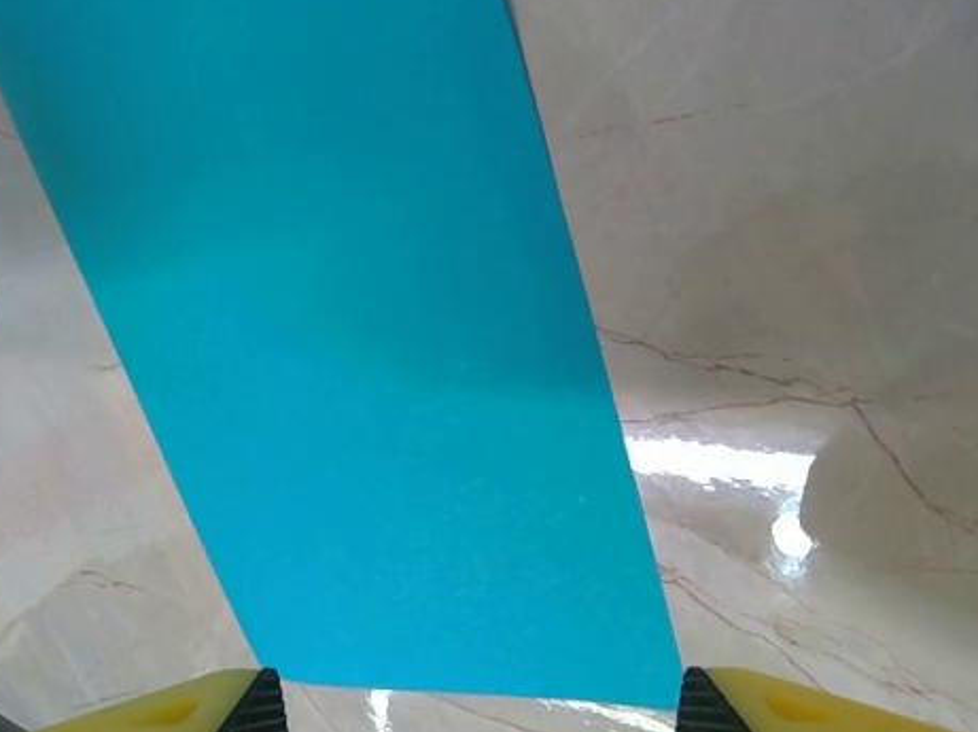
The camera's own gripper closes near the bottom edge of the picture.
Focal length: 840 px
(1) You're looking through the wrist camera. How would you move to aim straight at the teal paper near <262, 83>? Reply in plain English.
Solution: 33 mm to the left and 59 mm up, then it's aligned.
